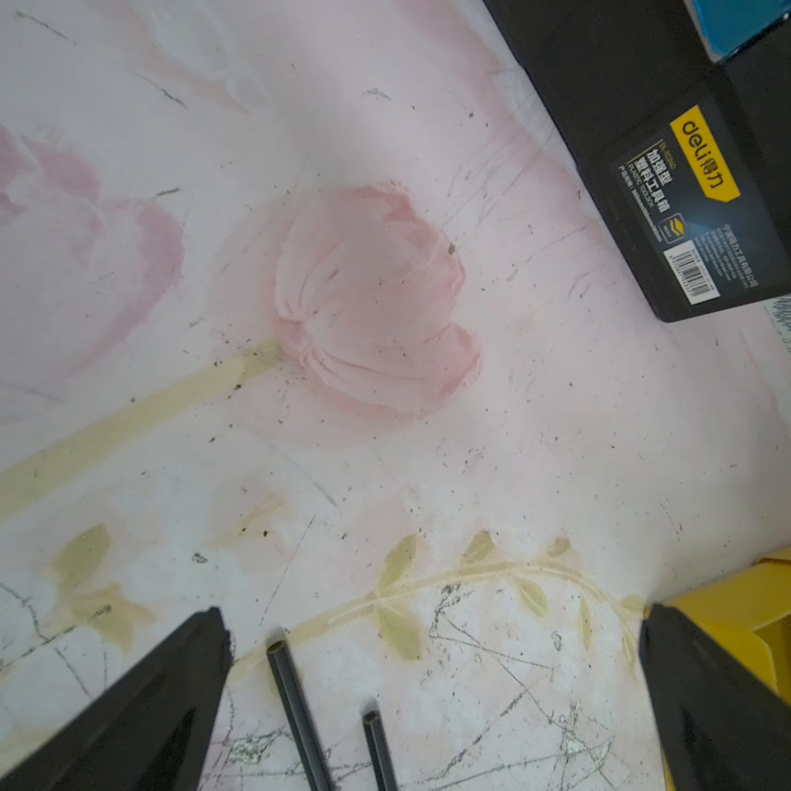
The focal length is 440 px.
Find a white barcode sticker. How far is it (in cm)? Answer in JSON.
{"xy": [683, 256], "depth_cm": 29.5}
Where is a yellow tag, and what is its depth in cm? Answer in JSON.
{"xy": [692, 133], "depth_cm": 25.2}
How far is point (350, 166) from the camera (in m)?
0.218
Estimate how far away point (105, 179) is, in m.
0.162
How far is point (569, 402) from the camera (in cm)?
27.5
